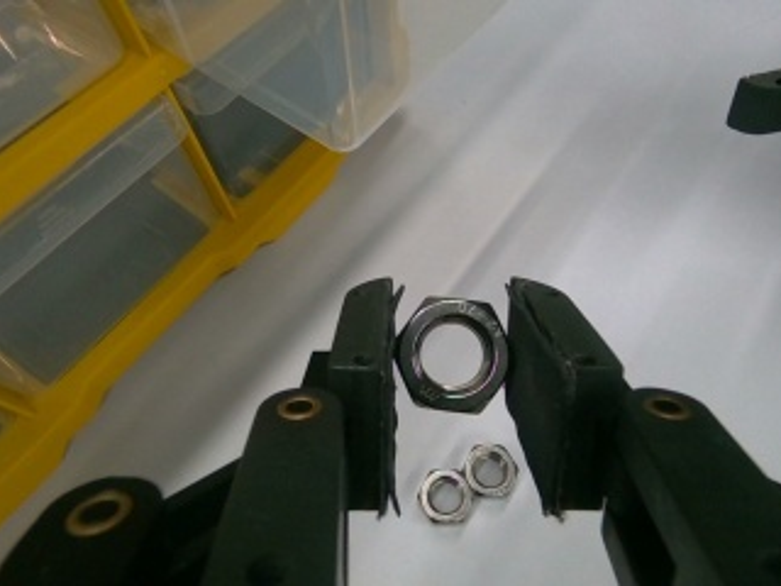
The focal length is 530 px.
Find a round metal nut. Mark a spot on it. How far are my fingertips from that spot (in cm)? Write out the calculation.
Where the fingertips would meet: at (444, 328), depth ≈ 11.4 cm
Round metal nut: at (464, 396), depth ≈ 9.0 cm
Forward = object depth - fingertip depth = 9.0 - 11.4 = -2.4 cm
Right of the fingertips ≈ 0.2 cm
Down from the fingertips ≈ 1.0 cm
Straight-line distance = √(forward² + right² + down²) = √((-2.4)² + 0.2² + 1.0²) = 2.6 cm
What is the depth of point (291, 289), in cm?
27.1
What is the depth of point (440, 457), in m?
0.230
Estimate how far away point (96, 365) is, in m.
0.230
